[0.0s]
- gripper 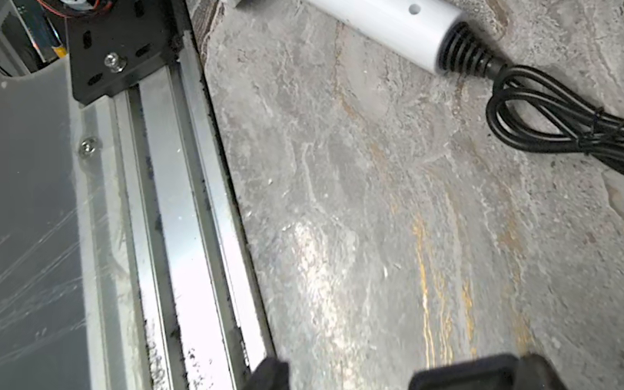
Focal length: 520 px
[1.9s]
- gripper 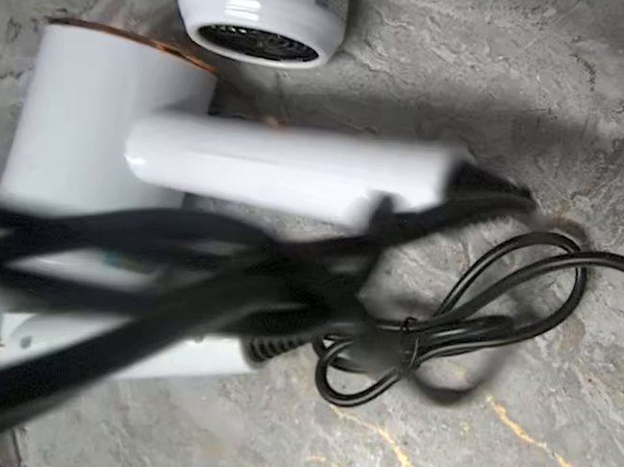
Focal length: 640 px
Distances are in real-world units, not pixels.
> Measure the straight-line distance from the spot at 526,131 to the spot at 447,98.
approximately 4.4 cm
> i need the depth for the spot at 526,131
approximately 27.5 cm
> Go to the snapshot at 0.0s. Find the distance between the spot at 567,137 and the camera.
approximately 21.4 cm
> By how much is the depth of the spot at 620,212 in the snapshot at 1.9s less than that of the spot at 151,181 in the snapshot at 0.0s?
7.5 cm
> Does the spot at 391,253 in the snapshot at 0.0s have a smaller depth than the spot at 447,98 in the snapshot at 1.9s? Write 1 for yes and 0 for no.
1
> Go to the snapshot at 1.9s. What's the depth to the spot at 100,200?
approximately 32.8 cm
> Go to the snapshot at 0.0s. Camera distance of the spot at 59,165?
approximately 34.2 cm
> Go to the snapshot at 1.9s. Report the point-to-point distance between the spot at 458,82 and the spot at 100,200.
approximately 16.7 cm
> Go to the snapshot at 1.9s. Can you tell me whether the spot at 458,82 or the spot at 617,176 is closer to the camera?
the spot at 617,176
